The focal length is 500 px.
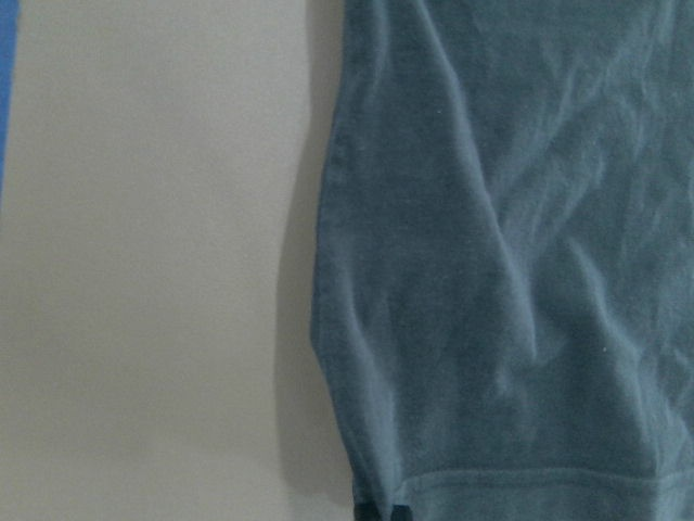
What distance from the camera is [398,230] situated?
17.2 centimetres

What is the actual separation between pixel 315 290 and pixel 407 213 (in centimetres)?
4.1

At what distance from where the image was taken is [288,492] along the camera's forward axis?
0.166 metres

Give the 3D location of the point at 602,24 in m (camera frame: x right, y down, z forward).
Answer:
(0.099, -0.093, 0.195)

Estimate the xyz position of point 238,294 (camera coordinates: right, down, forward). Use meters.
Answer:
(-0.035, 0.010, 0.160)

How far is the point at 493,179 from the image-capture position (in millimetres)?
182

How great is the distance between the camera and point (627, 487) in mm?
200

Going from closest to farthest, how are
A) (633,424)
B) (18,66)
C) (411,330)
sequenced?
1. (18,66)
2. (411,330)
3. (633,424)

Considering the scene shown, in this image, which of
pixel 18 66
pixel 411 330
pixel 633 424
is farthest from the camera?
pixel 633 424

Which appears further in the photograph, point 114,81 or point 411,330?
point 411,330

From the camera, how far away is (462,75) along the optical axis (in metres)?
0.178

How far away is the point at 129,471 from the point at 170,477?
12 mm

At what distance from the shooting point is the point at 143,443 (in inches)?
6.02

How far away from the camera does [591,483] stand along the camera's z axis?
0.198 metres

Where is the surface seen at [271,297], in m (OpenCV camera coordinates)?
(-0.024, 0.011, 0.163)

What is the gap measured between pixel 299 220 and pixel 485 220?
0.212 ft

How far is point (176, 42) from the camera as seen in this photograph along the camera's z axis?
0.152 meters

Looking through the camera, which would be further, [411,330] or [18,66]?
[411,330]

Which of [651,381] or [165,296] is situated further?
[651,381]

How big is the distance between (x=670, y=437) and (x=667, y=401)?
0.015 metres

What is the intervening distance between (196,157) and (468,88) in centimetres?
9.7

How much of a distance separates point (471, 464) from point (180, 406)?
104mm

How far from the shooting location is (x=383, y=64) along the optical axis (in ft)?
0.550
